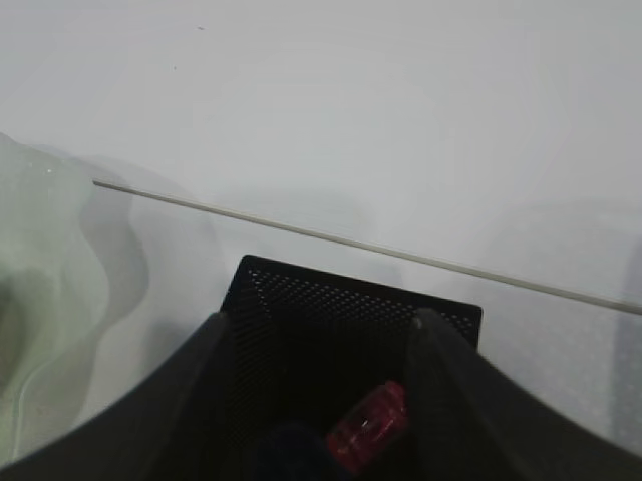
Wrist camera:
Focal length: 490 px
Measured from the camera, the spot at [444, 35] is 36.8 centimeters away.
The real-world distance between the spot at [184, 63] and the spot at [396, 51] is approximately 15.9 centimeters.
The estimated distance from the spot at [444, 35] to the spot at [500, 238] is 17.8 centimeters.
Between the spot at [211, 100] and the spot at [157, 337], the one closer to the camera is the spot at [157, 337].
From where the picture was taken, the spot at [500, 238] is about 27.0 centimeters away.
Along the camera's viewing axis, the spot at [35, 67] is 38.4 centimeters out.
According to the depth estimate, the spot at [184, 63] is 37.3 centimeters from the camera.
